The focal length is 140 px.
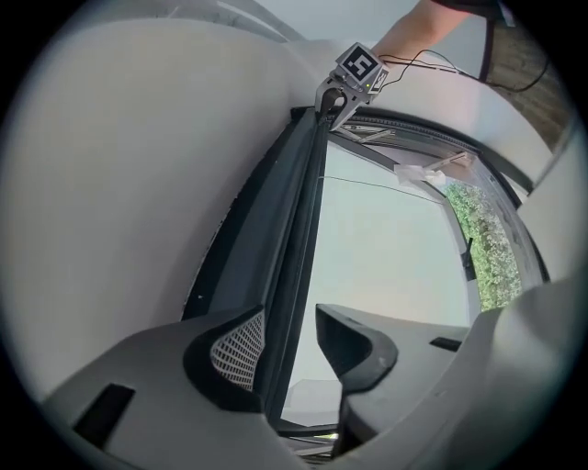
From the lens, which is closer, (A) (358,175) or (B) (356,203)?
(B) (356,203)

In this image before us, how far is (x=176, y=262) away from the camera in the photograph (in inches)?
5.39

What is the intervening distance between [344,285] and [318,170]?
0.225 meters

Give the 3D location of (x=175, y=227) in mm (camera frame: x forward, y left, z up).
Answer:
(131, 138, 8)

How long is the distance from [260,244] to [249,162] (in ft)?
0.702

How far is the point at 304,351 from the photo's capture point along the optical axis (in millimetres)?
187

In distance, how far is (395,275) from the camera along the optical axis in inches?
11.17

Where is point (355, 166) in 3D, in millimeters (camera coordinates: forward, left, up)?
(471, -229, 258)

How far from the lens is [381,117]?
0.377 meters

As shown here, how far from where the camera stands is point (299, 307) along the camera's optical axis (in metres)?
0.137

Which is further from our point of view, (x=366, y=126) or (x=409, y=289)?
(x=366, y=126)

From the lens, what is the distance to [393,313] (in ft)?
0.787

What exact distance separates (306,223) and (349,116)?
291 mm

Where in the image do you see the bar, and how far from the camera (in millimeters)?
(299, 229), 171 millimeters

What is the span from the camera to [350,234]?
314 mm

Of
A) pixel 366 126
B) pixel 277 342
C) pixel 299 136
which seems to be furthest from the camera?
pixel 366 126

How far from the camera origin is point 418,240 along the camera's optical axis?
0.357 meters
